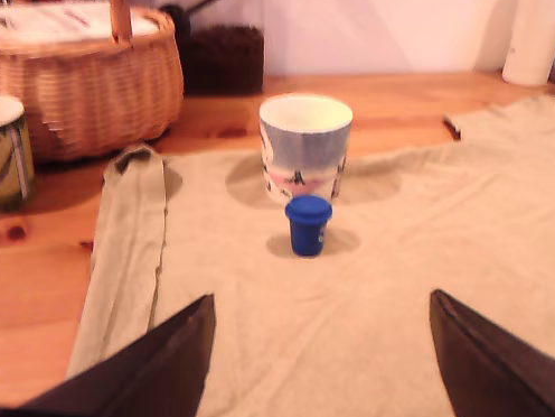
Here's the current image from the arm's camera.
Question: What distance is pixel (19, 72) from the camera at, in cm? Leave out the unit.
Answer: 43.9

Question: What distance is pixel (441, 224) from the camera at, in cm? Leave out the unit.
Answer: 43.2

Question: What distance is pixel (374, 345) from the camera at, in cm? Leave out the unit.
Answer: 31.5

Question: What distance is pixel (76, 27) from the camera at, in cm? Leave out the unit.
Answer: 49.4

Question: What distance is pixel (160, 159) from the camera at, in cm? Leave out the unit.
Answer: 46.2

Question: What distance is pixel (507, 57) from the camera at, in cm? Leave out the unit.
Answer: 79.1

